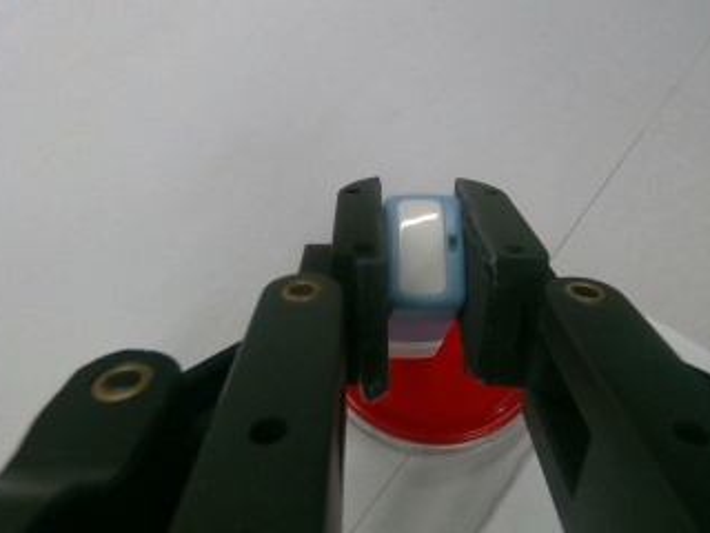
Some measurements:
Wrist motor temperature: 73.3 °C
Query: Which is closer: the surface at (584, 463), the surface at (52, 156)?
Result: The surface at (584, 463), it seems.
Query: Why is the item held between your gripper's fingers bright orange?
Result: It isn't orange; it's light blue and white.
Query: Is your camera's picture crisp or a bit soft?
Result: The picture is a bit soft and grainy.
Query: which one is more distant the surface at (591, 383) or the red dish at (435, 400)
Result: The red dish at (435, 400) is deeper.
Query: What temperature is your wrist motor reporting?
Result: My wrist motor is reporting 73.3 °C.
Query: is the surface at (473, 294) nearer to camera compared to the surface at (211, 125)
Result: yes
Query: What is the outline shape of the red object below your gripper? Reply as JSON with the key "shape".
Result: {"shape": "round"}
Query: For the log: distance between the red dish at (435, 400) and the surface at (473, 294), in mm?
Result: It's about 62 millimeters.
